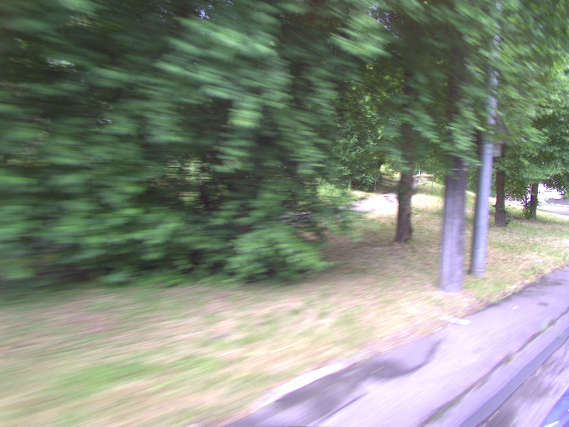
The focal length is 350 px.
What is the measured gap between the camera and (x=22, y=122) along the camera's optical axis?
4026 millimetres

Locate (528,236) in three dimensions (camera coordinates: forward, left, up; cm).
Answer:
(1318, -939, -86)

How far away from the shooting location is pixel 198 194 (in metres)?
6.50

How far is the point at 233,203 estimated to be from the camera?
4.71 metres

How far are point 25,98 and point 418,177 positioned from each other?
8.19 meters

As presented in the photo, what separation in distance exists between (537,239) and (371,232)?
6609 millimetres

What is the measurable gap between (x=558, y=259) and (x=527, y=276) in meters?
2.88

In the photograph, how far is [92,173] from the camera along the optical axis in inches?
159

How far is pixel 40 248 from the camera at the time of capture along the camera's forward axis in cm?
534

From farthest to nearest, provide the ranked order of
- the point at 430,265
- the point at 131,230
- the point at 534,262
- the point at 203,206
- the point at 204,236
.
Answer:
the point at 534,262, the point at 430,265, the point at 203,206, the point at 204,236, the point at 131,230

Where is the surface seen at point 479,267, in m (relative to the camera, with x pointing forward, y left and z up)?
(6.54, -3.69, -0.98)

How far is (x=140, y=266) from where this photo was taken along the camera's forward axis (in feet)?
16.8

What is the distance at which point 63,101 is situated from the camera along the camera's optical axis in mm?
4479

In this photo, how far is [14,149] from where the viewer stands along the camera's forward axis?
3605mm

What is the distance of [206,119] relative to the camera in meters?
3.85

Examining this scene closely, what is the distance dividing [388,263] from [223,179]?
414cm

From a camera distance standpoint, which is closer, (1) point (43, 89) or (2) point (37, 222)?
(1) point (43, 89)

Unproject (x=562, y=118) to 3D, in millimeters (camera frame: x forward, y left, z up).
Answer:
(12466, -10172, 3359)

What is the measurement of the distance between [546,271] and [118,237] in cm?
827

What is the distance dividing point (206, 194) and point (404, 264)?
4.18 metres

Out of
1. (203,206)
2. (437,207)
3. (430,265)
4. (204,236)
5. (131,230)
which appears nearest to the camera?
(131,230)

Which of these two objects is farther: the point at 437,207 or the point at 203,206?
the point at 437,207

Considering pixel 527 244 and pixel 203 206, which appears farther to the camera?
pixel 527 244
